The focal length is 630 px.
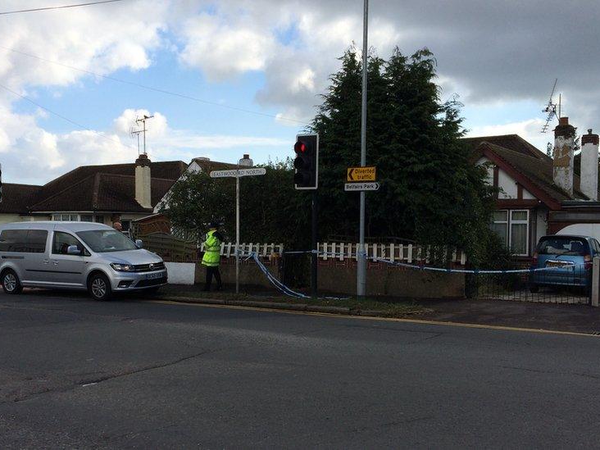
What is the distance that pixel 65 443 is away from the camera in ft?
16.1

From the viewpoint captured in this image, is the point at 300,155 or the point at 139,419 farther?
the point at 300,155

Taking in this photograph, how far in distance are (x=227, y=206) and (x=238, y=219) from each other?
358 cm

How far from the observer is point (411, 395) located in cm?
617

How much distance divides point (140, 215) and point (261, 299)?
2894 cm

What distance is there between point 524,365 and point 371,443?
11.2ft

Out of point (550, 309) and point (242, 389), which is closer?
point (242, 389)

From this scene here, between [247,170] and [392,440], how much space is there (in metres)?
9.62

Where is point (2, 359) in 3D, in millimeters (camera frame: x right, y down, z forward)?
(-3817, 1722, 7986)

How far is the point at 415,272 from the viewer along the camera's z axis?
48.0ft

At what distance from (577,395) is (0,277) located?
14537mm

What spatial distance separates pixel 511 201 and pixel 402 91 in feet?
30.6

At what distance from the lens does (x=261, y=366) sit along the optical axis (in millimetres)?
7481

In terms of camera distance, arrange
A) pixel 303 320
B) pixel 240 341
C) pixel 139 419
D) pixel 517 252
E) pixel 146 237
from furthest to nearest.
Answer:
pixel 517 252 > pixel 146 237 > pixel 303 320 > pixel 240 341 > pixel 139 419

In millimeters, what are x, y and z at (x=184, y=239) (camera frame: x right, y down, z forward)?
(-3371, 428, 18207)

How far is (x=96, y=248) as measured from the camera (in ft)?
48.4

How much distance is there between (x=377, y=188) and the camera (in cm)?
1293

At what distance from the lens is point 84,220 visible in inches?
1571

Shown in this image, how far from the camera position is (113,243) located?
50.0 feet

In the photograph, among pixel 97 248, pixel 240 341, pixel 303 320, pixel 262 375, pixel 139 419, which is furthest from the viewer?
pixel 97 248

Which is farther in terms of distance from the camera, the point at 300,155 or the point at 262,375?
the point at 300,155

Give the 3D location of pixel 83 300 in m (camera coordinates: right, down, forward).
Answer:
(-5.04, 1.75, 14.51)

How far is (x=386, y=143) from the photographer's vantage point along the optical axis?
49.1 ft
